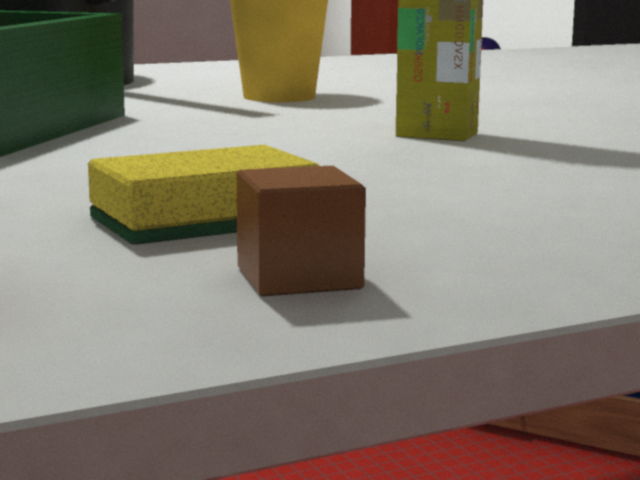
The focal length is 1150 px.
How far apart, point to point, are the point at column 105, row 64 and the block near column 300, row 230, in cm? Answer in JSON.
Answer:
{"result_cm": 44.5}
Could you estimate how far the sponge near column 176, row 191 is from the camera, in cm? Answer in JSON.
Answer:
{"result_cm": 49.8}
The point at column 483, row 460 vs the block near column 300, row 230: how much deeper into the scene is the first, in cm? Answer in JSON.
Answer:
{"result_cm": 135.1}
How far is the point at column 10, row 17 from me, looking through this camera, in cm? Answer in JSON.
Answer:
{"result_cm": 85.3}
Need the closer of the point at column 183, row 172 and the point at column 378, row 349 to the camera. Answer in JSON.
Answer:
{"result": "point at column 378, row 349"}
